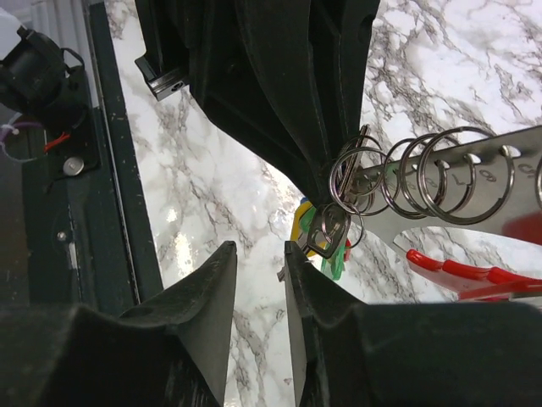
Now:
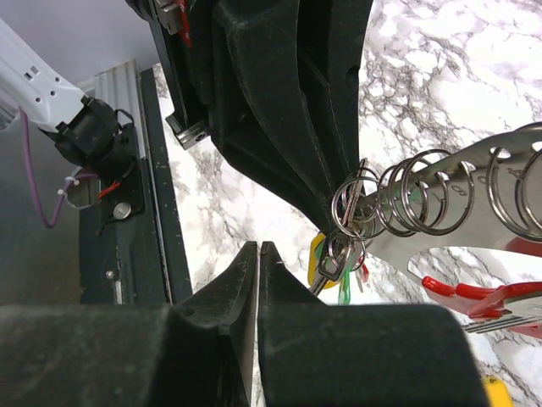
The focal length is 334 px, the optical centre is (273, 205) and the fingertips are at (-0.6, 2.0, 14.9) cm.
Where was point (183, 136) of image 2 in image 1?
[156, 85]
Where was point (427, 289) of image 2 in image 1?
[410, 262]
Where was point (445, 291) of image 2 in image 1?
[430, 265]
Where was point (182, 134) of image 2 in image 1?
[155, 82]
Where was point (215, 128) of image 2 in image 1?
[197, 77]
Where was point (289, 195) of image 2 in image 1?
[275, 159]
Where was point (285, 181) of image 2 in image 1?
[274, 144]
